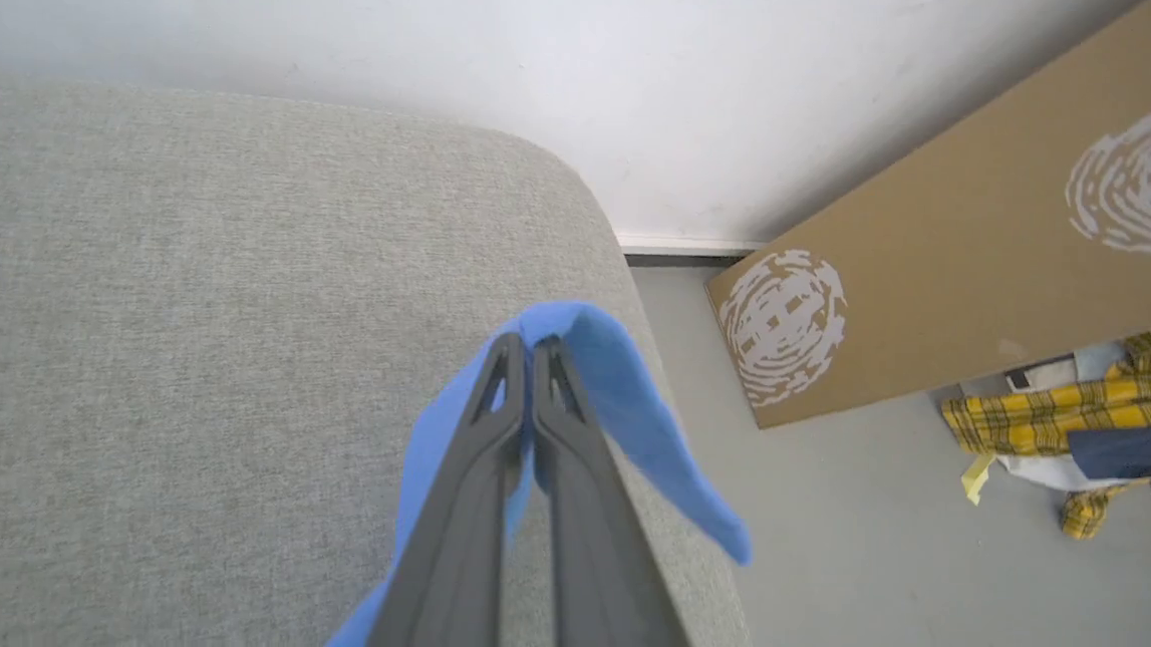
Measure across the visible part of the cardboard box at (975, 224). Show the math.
True span ≈ 23.6 cm
Endpoints: (925, 145), (1058, 353)
Span in pixels = √((1058 − 925)² + (353 − 145)²) = 247 px
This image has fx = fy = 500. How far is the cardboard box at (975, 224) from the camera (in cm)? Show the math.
Depth = focal length × true span ÷ span in pixels = 500 × 23.6 ÷ 247 = 47.8 cm
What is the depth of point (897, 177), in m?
0.54
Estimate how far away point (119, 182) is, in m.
0.20
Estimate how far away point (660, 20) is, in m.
0.35
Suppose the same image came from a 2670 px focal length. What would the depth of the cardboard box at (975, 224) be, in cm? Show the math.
Depth = focal length × true span ÷ span in pixels = 2670 × 23.6 ÷ 247 = 255.1 cm
